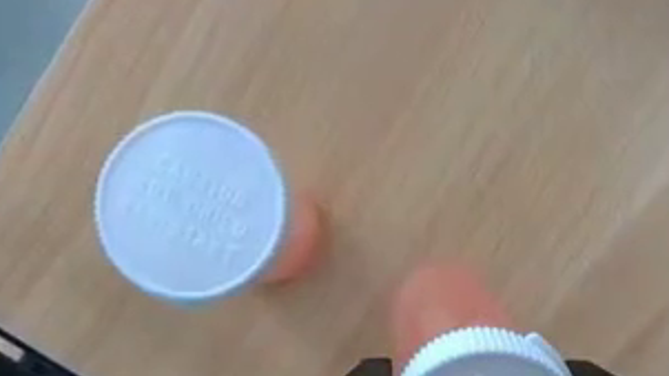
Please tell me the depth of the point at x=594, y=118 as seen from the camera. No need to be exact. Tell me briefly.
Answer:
It's roughly 6 in from the lens.
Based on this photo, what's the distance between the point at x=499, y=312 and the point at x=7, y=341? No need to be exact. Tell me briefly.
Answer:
About 4 in.
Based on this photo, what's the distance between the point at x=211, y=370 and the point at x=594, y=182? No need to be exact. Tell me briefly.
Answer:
~4 in
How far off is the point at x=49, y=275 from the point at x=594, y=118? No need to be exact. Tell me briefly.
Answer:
I get 5 in.
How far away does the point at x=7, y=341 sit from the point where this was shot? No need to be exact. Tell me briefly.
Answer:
Around 7 in.
